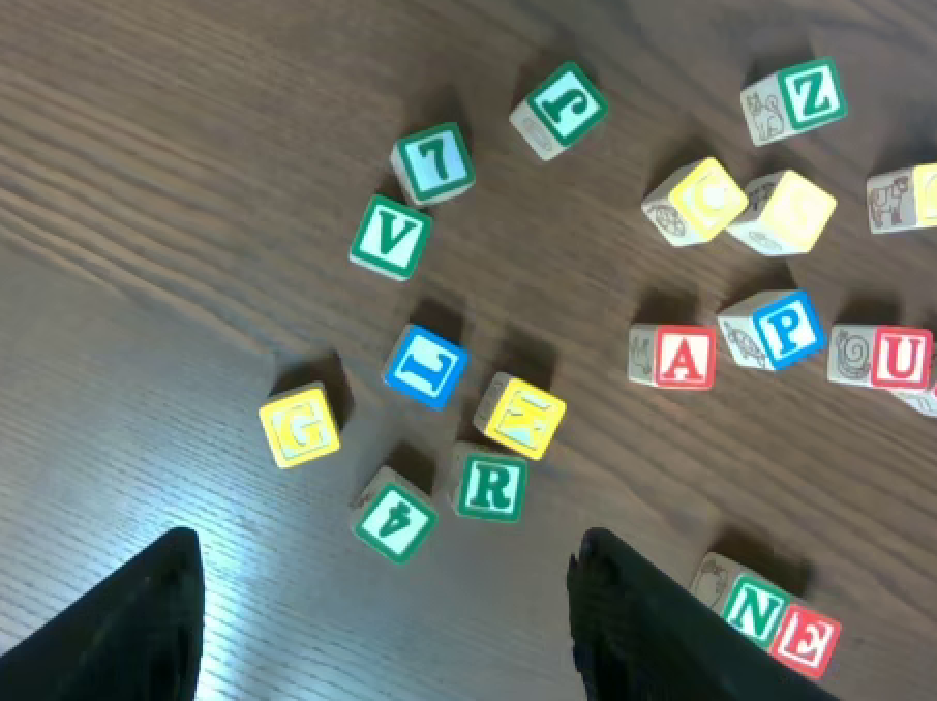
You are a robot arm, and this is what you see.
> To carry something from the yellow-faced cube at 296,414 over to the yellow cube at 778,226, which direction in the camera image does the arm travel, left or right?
right
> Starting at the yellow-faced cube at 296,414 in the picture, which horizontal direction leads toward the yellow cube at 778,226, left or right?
right
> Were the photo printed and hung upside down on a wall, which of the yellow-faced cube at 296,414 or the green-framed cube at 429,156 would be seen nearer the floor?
the green-framed cube
